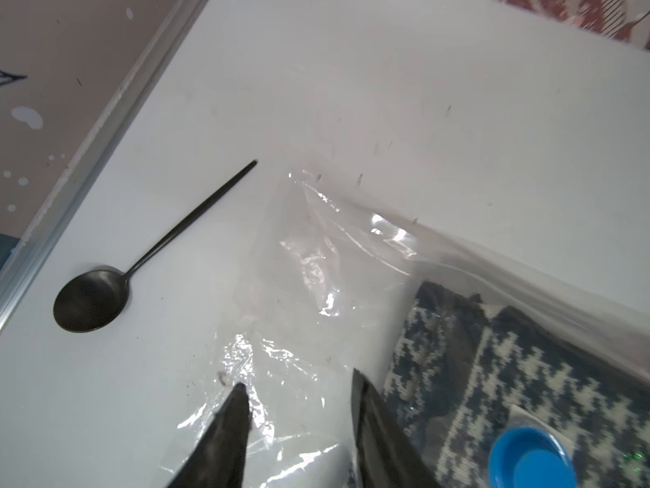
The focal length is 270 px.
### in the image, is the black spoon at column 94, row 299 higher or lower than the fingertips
In the image, the black spoon at column 94, row 299 appears higher than the fingertips.

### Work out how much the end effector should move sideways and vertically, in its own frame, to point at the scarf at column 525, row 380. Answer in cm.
The in-plane displacement from the gripper axis to the scarf at column 525, row 380 amounts to 15.2 cm to the right and 7.6 cm down.

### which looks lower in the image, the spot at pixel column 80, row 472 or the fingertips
In the image, the spot at pixel column 80, row 472 appears lower than the fingertips.

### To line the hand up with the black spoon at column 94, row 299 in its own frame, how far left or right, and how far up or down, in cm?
The gripper should go 17.7 cm to the left and 6.2 cm down.

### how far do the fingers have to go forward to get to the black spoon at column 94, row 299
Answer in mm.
The black spoon at column 94, row 299 is 125 mm ahead.

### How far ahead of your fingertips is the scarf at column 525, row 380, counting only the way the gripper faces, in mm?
The scarf at column 525, row 380: 62 mm.

